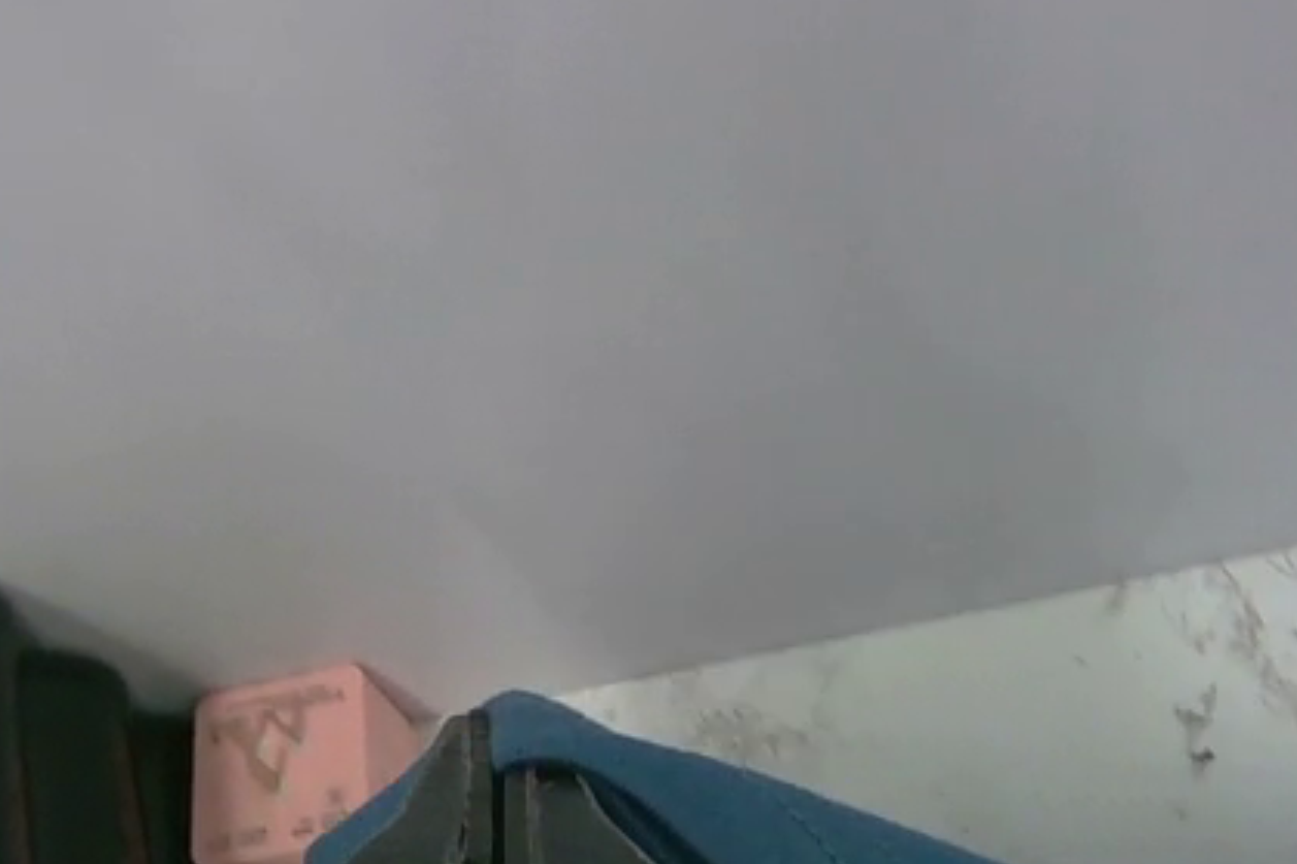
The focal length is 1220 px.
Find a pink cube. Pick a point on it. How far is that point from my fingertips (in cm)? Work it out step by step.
Where the fingertips would meet: at (502, 743), depth ≈ 14.9 cm
Pink cube: at (301, 747), depth ≈ 38.2 cm
Ahead = object depth − fingertip depth = 38.2 − 14.9 = 23.3 cm
Right of the fingertips ≈ -6.6 cm
Down from the fingertips ≈ 3.1 cm
Distance = √(ahead² + right² + down²) = √(23.3² + (-6.6)² + 3.1²) = 24.4 cm
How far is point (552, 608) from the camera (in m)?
0.372
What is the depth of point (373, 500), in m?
0.308
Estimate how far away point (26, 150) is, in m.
0.200
